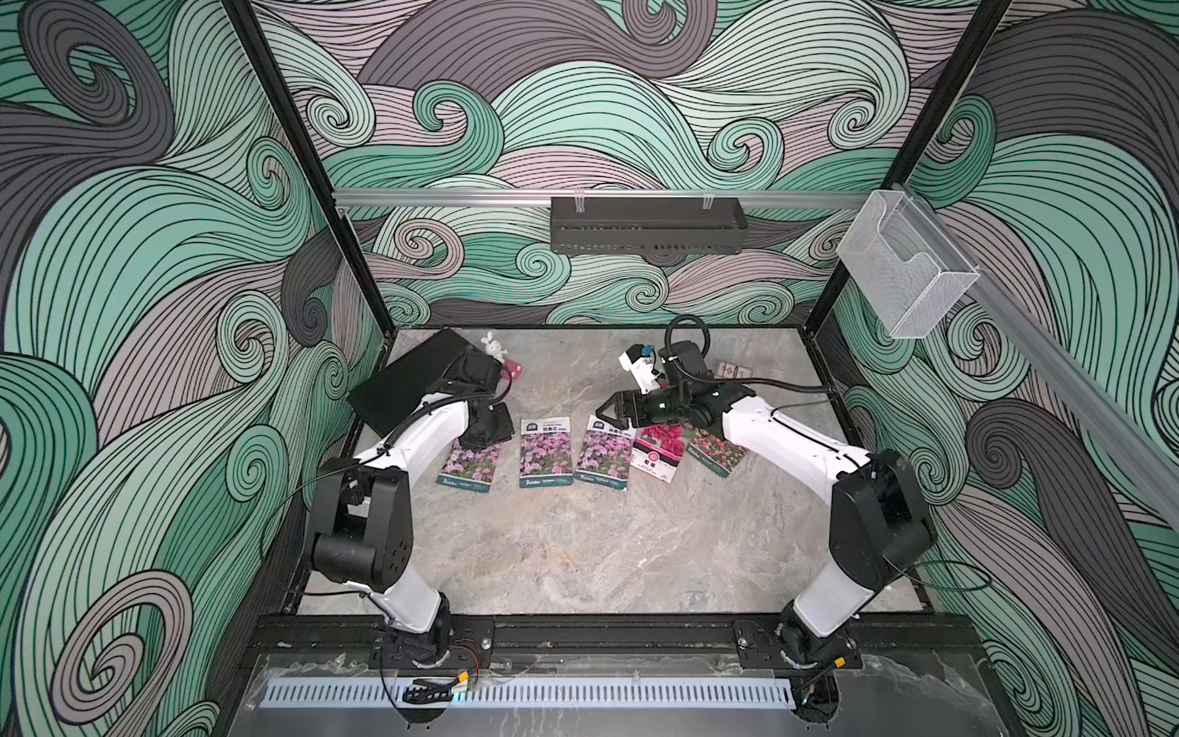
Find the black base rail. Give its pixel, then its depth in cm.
(273, 643), 75.5 cm
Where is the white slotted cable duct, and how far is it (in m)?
(324, 694), 0.711 m
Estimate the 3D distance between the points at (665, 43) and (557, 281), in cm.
56.1
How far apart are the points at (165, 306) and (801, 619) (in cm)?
98.7
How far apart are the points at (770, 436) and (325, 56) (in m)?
0.955
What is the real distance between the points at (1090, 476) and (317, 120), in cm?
136.6
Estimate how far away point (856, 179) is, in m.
0.959
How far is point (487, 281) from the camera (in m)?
1.172
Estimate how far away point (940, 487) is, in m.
0.844
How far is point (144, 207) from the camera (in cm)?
57.6
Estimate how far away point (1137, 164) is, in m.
0.545
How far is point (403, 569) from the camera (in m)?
0.490
